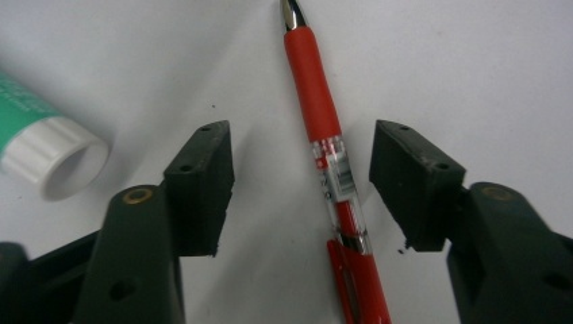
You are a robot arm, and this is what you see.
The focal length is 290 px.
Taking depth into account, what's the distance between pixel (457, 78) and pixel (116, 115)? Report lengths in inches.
Estimated: 5.1 inches.
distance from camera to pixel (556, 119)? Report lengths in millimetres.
It's about 111 millimetres away.
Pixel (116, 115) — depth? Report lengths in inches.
4.3 inches or so.
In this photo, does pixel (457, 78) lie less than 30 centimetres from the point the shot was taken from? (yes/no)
Yes.
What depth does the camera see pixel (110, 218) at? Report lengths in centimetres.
I'd estimate 6.0 centimetres.
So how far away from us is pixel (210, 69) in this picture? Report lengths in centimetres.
10.9 centimetres, roughly.
